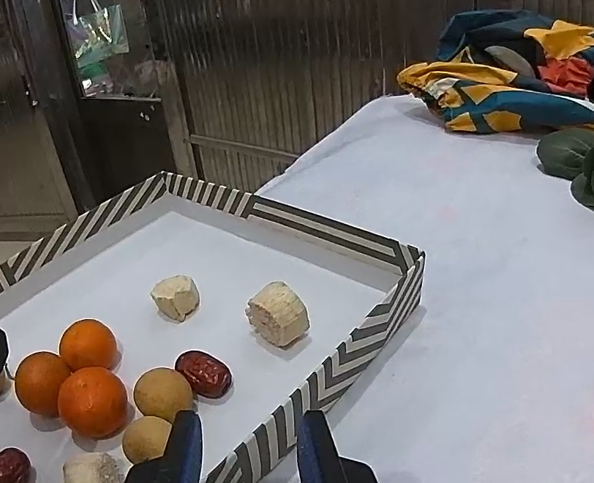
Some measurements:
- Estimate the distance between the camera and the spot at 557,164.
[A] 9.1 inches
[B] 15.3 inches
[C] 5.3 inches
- B
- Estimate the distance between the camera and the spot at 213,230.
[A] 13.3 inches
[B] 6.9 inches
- A
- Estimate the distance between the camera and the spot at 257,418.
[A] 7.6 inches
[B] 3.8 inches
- A
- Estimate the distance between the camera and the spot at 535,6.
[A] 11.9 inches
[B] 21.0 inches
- B
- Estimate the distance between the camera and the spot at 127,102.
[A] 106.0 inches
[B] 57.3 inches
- B
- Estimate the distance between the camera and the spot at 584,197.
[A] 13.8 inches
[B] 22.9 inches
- A
